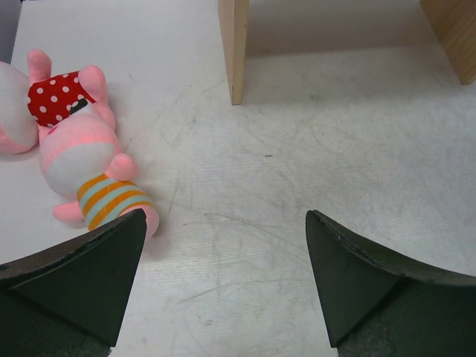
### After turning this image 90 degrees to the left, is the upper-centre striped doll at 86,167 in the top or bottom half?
bottom

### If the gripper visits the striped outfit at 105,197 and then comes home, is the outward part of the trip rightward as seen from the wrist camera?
no

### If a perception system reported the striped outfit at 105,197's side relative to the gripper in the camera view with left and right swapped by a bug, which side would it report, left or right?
right

